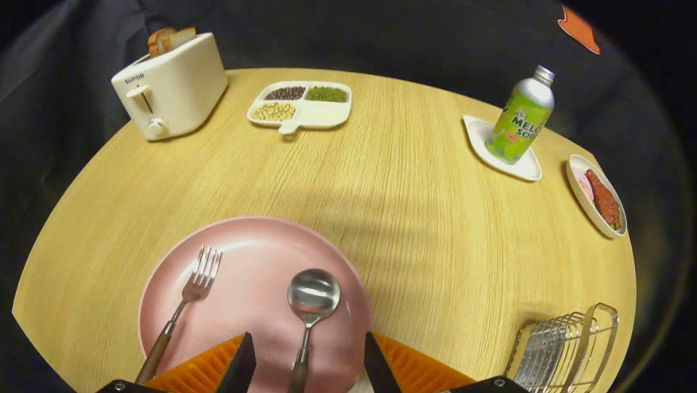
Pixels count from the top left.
Operator: Find the real distance, not the image one, between point x=172, y=108 and point x=203, y=311. Use centimetres. Reply in plain English.
Robot: Going straight from point x=172, y=108 to point x=203, y=311 covers 33.9 centimeters.
Operator: Say which is more distant from the camera: point x=420, y=276 or the white toaster. Reply in plain English. Not visible? Then just say "can't see it".
Robot: Ranking point x=420, y=276 and the white toaster by depth, the farther comes out as the white toaster.
Operator: Where in the image do you see the fork, and how far from the camera (in centimetres)? Not visible? Then just say "can't see it".
Robot: x=197, y=287, 19.6 centimeters
Operator: Is a pink plate in the frame? Yes or no?
Robot: yes
Operator: Locate the spoon and estimate the distance from the camera (centimetres). Not visible? Then just say "can't see it".
Robot: x=303, y=343, 17.6 centimeters
